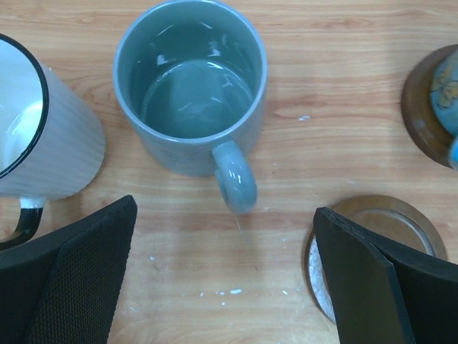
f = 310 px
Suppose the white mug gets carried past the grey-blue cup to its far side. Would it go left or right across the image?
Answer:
Right
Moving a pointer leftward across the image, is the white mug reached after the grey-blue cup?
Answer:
Yes
